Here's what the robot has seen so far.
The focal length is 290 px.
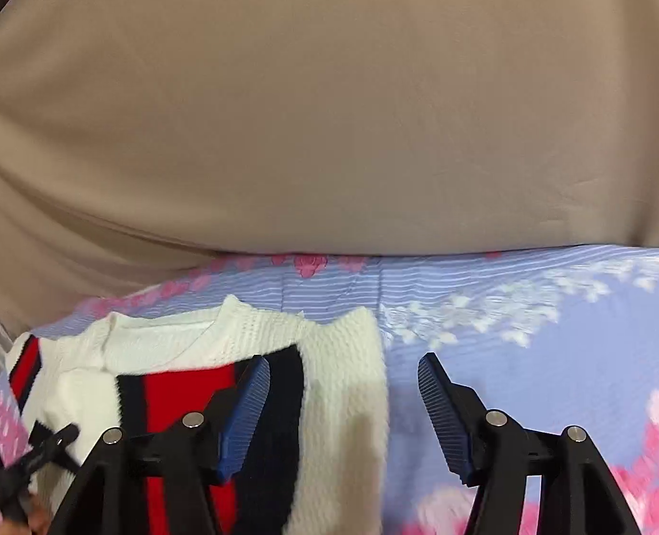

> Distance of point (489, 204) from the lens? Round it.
8 in
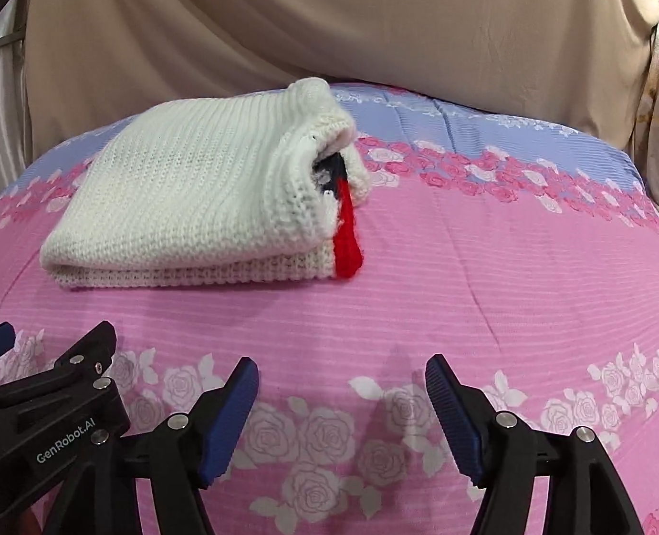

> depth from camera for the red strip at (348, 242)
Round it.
6 in
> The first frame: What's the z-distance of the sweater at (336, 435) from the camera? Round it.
6 in
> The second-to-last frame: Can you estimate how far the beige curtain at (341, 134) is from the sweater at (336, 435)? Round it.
8 in
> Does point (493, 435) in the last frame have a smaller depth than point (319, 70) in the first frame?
yes
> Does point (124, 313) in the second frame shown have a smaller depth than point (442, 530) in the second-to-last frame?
no
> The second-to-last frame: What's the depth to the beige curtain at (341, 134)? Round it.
8 in
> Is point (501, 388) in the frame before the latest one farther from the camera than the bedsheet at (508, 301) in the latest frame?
no
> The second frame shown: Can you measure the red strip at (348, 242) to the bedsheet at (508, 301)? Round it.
4 in
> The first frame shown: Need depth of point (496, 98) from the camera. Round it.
6 in
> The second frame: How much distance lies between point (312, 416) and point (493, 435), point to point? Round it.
3 in
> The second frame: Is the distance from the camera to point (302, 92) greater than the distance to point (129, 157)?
yes
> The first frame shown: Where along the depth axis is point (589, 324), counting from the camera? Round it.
5 in
